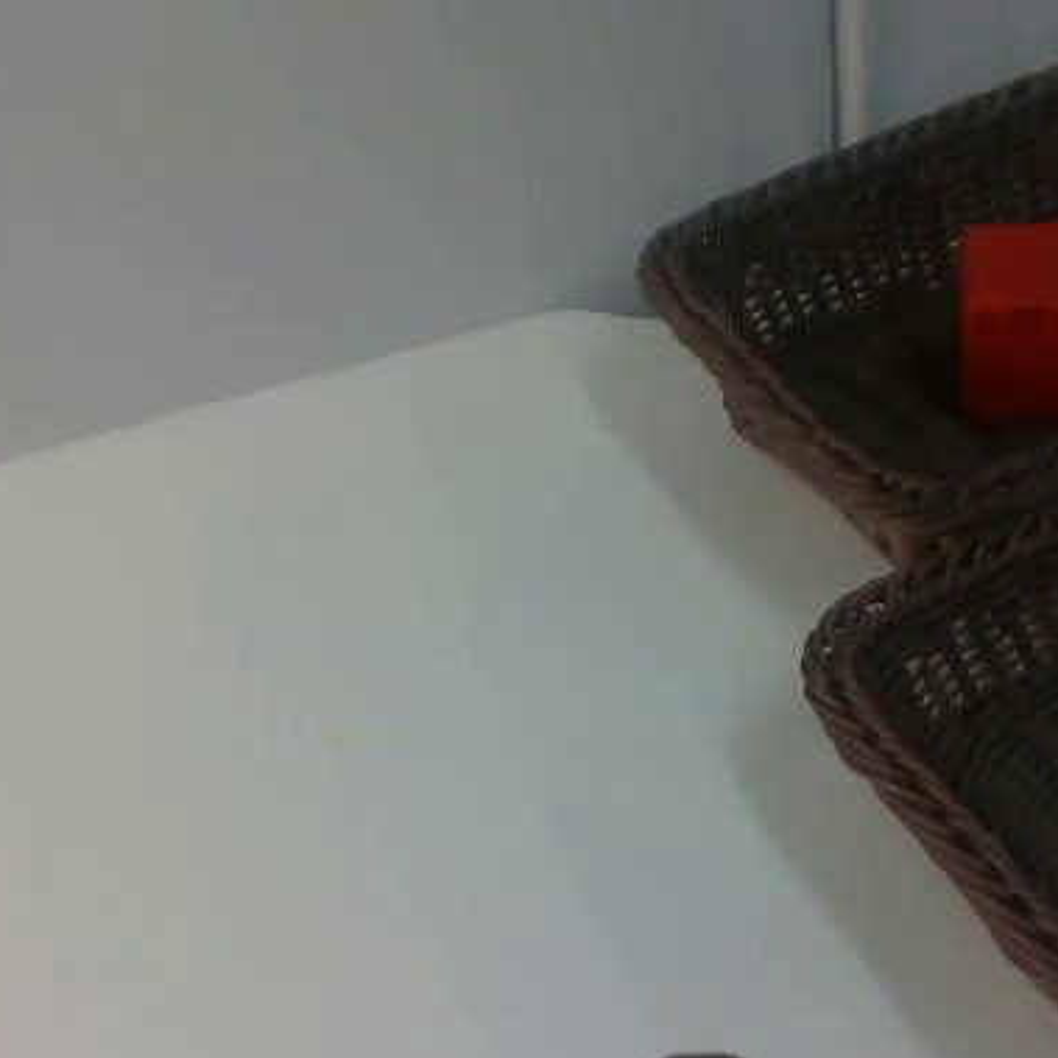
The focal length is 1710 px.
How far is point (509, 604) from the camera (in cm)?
61.1
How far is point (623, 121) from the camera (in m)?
0.67
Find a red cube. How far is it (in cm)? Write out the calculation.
Position in the image: (1039, 316)
Edge pixels: (1034, 225), (1041, 420)
Size in pixels = sqrt((1041 - 1034)^2 + (420 - 225)^2) = 195 px
True size: about 6.8 cm
Distance = focal length * true size / size in pixels = 1710 * 6.8 / 195 = 59.6 cm
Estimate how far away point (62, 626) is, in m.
0.62
